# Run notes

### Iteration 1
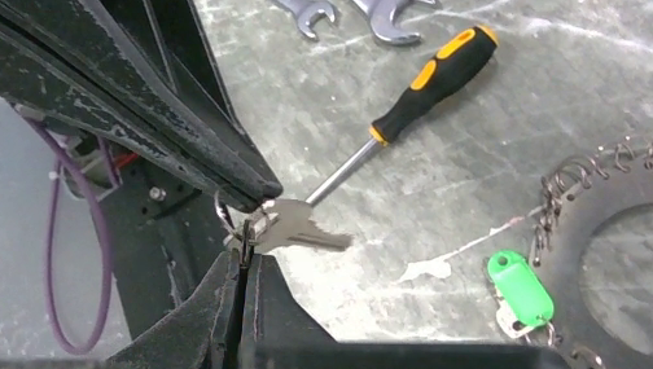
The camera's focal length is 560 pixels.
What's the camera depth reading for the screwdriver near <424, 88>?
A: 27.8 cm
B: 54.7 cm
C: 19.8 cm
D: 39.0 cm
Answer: D
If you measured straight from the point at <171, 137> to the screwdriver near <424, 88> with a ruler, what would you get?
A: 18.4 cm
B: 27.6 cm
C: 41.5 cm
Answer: B
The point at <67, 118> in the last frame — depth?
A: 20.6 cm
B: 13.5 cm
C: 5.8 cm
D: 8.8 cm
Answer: B
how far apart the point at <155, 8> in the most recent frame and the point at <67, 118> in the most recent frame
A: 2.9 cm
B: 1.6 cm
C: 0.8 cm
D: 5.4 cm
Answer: D

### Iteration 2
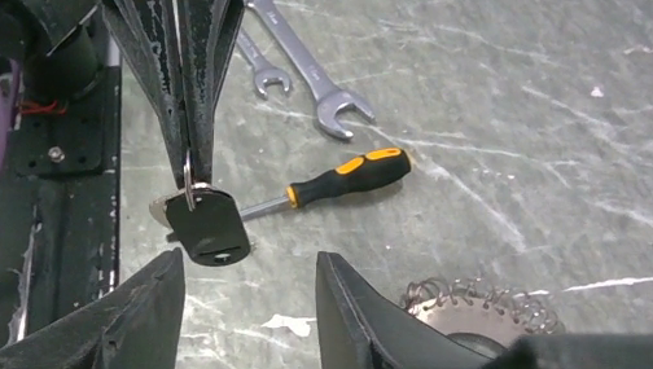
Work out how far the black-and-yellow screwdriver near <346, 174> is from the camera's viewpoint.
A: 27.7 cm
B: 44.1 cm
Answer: B
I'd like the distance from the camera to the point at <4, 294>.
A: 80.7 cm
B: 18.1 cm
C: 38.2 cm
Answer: C
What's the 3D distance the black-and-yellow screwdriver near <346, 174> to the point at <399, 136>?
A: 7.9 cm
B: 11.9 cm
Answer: A

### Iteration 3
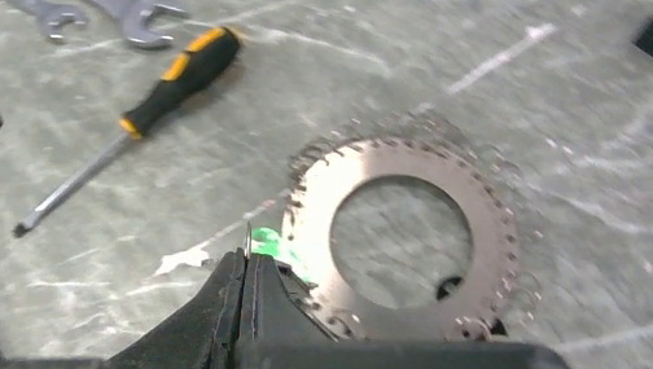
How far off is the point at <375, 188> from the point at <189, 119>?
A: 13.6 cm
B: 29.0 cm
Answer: A
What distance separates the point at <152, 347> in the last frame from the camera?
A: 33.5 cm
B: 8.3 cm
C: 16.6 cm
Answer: B
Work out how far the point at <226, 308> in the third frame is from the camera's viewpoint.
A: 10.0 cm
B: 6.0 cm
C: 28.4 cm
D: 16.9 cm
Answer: A
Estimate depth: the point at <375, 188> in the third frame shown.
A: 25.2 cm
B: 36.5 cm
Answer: B
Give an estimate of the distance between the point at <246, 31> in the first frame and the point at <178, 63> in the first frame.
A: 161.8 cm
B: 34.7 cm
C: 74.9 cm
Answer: B
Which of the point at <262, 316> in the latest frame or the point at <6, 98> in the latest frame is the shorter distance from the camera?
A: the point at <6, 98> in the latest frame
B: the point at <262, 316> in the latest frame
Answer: B
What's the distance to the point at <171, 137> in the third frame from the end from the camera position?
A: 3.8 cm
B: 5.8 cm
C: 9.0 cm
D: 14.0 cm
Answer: D
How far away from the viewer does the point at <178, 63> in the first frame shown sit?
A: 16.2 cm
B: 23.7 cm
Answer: A
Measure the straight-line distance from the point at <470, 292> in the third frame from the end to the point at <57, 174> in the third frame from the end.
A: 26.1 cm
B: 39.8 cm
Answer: B
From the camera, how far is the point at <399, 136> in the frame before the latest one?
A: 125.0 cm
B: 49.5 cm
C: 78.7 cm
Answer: B
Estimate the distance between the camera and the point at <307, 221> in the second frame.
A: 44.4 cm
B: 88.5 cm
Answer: A
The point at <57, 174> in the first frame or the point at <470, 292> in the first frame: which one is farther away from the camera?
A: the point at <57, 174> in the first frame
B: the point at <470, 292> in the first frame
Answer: A
